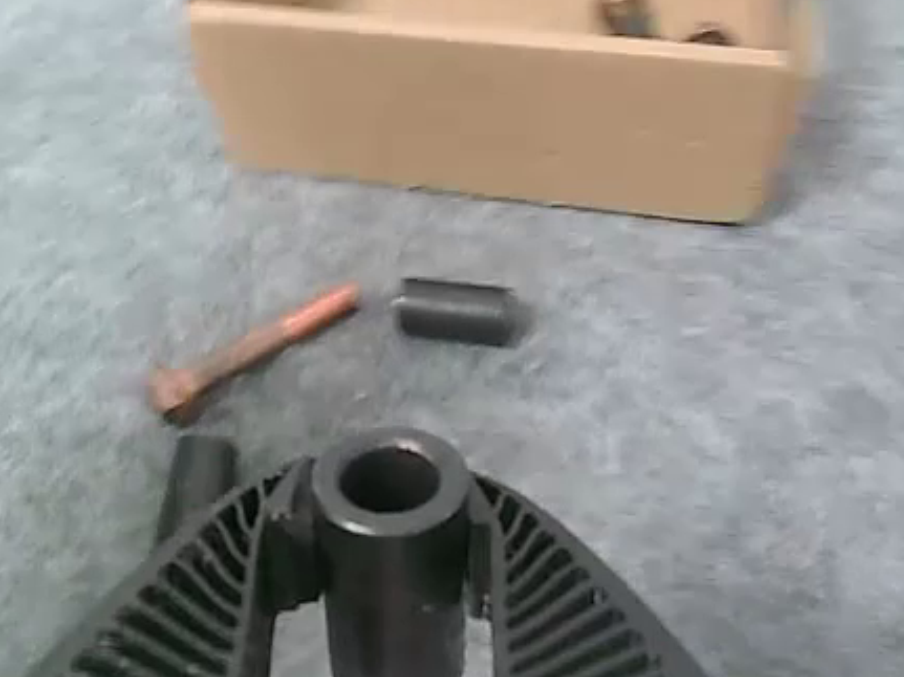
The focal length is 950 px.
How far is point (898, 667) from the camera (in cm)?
23.0
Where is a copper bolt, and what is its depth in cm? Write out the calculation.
Position in the image: (177, 388)
Edges: (151, 405), (335, 322)
Size in the image = sqrt((335 - 151)^2 + (405 - 322)^2) = 202 px
True size: about 6.2 cm
Depth = focal length * true size / size in the image = 950 * 6.2 / 202 = 29.2 cm
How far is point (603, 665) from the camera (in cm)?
9.2
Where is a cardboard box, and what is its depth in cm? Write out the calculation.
Position in the image: (447, 51)
Edges: (191, 27), (810, 27)
Size in the image = 810 - 191 = 619 px
True size: about 18.7 cm
Depth = focal length * true size / size in the image = 950 * 18.7 / 619 = 28.7 cm
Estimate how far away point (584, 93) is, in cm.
28.3
